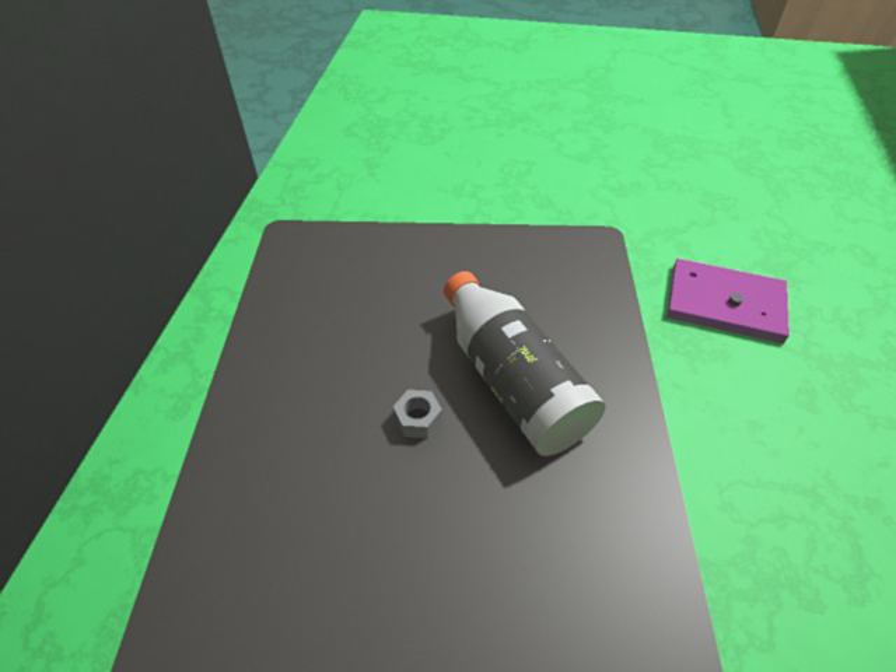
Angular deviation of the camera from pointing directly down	40°
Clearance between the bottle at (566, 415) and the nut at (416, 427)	4 cm
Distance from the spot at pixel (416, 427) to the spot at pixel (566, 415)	11 cm
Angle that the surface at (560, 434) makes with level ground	90°
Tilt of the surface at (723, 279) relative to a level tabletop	0°
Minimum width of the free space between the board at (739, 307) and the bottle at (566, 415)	13 cm
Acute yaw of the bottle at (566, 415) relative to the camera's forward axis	29°
